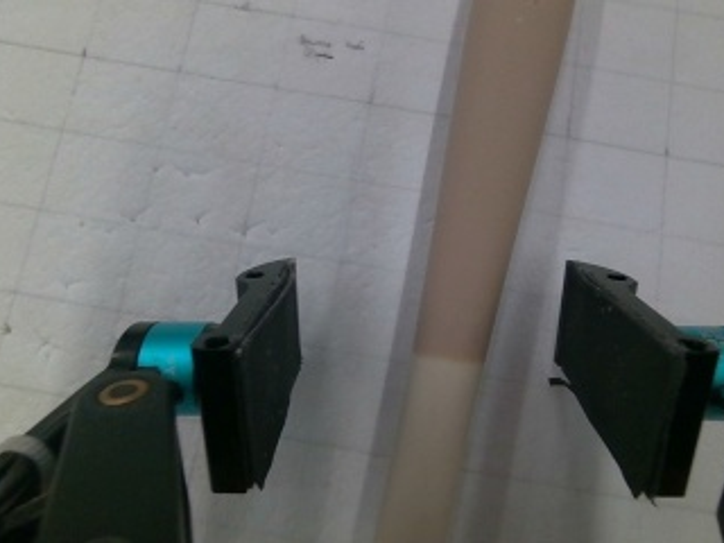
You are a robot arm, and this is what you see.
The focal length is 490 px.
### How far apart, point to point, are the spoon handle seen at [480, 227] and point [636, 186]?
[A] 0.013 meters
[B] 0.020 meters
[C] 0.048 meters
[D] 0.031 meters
[C] 0.048 meters

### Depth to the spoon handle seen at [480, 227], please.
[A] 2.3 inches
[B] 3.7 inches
[B] 3.7 inches

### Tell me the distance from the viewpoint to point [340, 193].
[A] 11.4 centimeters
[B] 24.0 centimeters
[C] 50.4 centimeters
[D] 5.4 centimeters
[A] 11.4 centimeters

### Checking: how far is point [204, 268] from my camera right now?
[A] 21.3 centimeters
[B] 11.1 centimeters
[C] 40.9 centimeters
[B] 11.1 centimeters

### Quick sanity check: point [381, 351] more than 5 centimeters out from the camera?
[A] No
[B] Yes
[B] Yes

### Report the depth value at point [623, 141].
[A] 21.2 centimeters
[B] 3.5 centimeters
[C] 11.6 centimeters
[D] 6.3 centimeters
[C] 11.6 centimeters

